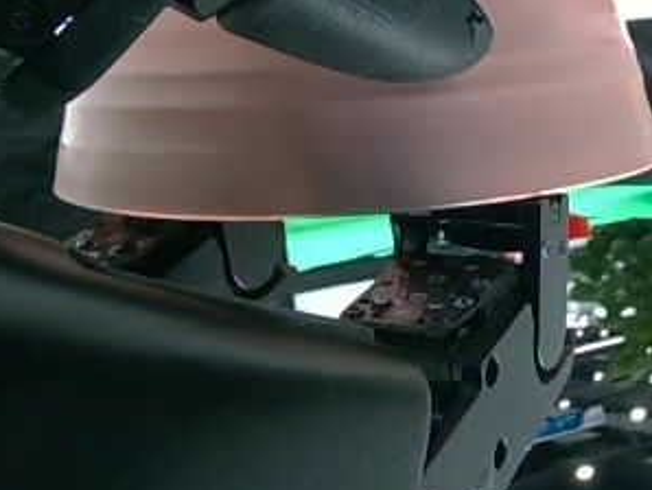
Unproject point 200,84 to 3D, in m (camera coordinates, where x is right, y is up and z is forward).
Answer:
(-0.017, 0.022, 0.121)

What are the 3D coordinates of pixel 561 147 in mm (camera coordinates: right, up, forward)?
(35, 14, 126)

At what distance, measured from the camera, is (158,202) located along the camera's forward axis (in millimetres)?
123

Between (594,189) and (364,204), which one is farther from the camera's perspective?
(594,189)

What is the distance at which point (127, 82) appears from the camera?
12.7 cm

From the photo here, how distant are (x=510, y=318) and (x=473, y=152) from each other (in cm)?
2.7

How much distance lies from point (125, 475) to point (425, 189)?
0.204 feet

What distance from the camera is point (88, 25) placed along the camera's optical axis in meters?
0.077

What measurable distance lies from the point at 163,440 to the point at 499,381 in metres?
0.067

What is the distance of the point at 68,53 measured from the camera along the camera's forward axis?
7.6 centimetres

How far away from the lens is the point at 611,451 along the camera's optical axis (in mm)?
5171

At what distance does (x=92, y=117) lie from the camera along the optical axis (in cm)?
13.2

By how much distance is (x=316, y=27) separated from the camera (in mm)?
93

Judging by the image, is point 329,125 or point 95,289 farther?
point 329,125

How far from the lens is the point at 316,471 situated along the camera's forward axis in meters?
0.080

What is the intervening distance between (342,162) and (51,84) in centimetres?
4.8

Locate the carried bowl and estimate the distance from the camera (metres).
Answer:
(403, 95), 0.117 metres
